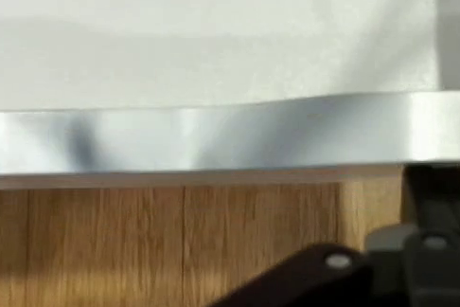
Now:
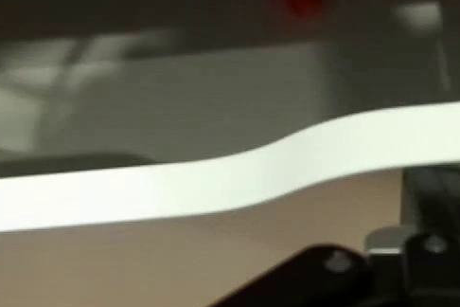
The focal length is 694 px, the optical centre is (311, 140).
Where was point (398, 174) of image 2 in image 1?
moved
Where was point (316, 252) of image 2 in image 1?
on the gripper
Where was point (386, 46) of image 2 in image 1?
out of view
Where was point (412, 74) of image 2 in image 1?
out of view
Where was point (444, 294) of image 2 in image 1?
on the gripper
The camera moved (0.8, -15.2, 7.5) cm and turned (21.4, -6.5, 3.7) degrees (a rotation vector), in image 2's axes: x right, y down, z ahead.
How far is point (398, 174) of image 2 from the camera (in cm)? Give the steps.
In image 1: it moved, so can't triangulate
Depth by eye: about 17.0 cm
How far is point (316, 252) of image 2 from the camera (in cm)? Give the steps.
In image 1: it moves with the camera, so can't triangulate
Depth by eye: about 12.2 cm
